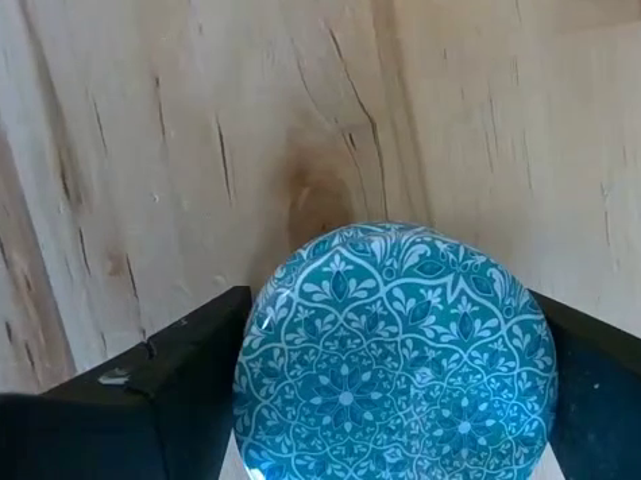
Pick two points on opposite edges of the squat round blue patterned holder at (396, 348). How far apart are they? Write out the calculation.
True size ≈ 5.5 cm
Edges: (240, 351), (555, 351)
Size in pixels = 555 - 240 = 315 px
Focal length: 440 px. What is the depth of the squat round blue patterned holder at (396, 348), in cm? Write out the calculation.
Depth = focal length × true size / size in pixels = 440 × 5.5 / 315 = 7.7 cm
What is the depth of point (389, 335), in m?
0.074
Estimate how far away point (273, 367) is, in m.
0.074
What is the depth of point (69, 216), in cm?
9.4
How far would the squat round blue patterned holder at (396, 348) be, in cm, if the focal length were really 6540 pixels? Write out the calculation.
Depth = focal length × true size / size in pixels = 6540 × 5.5 / 315 = 114.2 cm
